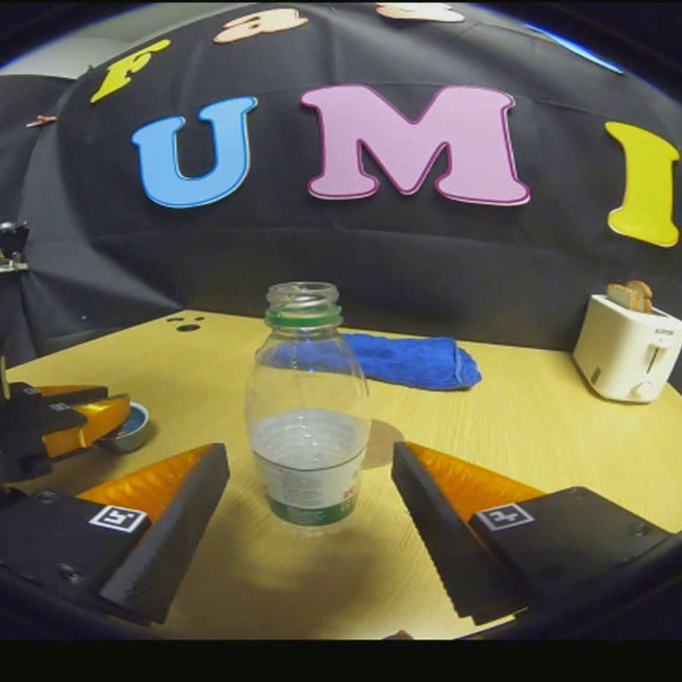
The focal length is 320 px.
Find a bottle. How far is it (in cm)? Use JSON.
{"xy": [308, 405], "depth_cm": 15.1}
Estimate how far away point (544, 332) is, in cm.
51.0
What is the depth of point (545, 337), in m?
0.52
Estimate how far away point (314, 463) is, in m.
0.16
